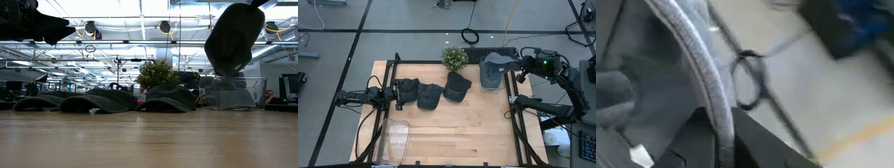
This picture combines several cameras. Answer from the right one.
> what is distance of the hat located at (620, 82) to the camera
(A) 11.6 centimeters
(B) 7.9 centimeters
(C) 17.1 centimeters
A
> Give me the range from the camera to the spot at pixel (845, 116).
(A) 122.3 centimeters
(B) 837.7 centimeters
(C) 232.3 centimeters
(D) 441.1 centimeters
C
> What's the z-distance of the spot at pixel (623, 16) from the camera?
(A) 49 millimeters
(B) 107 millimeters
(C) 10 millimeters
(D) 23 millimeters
B
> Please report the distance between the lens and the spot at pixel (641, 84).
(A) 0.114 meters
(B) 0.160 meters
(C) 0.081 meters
A
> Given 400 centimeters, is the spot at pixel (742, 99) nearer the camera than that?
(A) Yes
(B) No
A
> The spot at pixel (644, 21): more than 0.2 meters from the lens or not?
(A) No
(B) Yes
A
